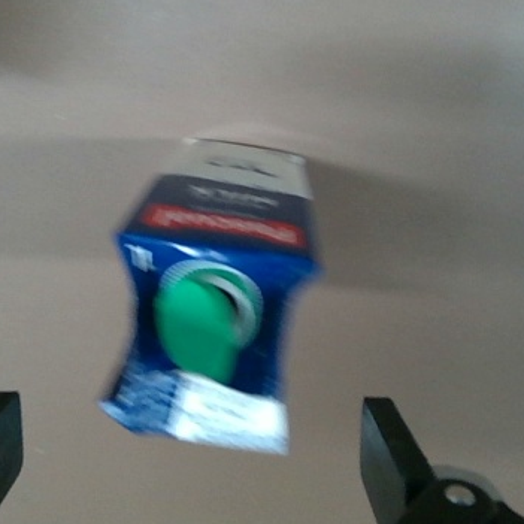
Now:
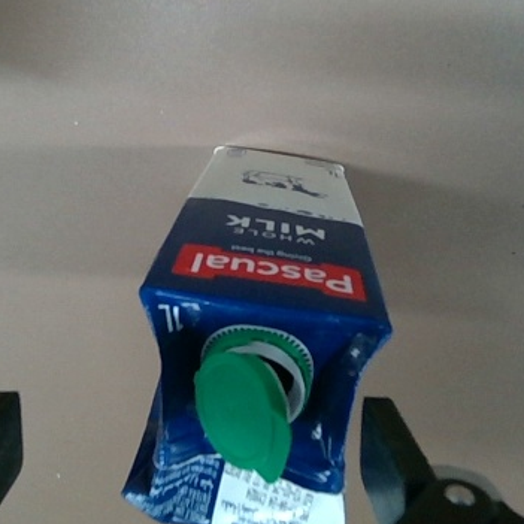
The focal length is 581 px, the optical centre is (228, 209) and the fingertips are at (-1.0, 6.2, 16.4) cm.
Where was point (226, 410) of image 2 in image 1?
[183, 325]
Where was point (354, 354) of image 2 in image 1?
[294, 288]
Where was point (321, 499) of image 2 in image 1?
[264, 406]
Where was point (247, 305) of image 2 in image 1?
[205, 249]
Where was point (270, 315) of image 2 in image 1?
[225, 256]
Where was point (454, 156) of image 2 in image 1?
[398, 150]
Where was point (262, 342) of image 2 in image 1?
[216, 276]
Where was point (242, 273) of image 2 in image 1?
[202, 226]
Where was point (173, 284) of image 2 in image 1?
[143, 232]
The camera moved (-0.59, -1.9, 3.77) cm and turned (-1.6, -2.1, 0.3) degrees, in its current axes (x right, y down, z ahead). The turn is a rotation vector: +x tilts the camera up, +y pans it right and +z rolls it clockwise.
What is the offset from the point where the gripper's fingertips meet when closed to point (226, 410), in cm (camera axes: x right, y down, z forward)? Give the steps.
Match in image 1: (183, 325)
Lens distortion: small
With the camera's turn undone = (183, 325) rotated by (1.6, 2.1, -0.3) degrees = (205, 308)
Disparity in y = 308 - 410 = -102 px
Pixels from centre = 308 - 209 = 99 px
Depth = (focal length · move down - pixels from centre · move ahead) / disparity = (581 · (-1.9) - 99 · 3.77) / (-102) = (-1103.9 - 373.23) / (-102) = -1477.13 / (-102) = 14.5 cm
Right of the camera = (x - centre x) · depth / focal length = (226 - 228) · 14.5 / 581 = 0.0 cm
Down from the camera = (y - centre y) · depth / focal length = (410 - 209) · 14.5 / 581 = 5.0 cm
Offset = (right, down, depth) - fingertips = (0.0, 5.0, 14.5) - (-1.0, 6.2, 16.4) = (1.0, -1.2, -1.9) cm
Is that point where the fingertips would close? maybe
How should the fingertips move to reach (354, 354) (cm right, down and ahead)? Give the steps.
Match in image 1: (294, 288)
Lens distortion: small
With the camera's turn undone = (294, 288) rotated by (1.6, 2.1, -0.3) degrees = (316, 271)
Disparity in y = 271 - 354 = -83 px
Pixels from centre = 271 - 209 = 62 px
Depth = (focal length · move down - pixels from centre · move ahead) / disparity = (581 · (-1.9) - 62 · 3.77) / (-83) = (-1103.9 - 233.74) / (-83) = -1337.64 / (-83) = 16.1 cm
Right of the camera = (x - centre x) · depth / focal length = (354 - 228) · 16.1 / 581 = 3.5 cm
Down from the camera = (y - centre y) · depth / focal length = (354 - 209) · 16.1 / 581 = 4.0 cm
Offset = (right, down, depth) - fingertips = (3.5, 4.0, 16.1) - (-1.0, 6.2, 16.4) = (4.5, -2.2, -0.3) cm
Is that point where the fingertips would close? no
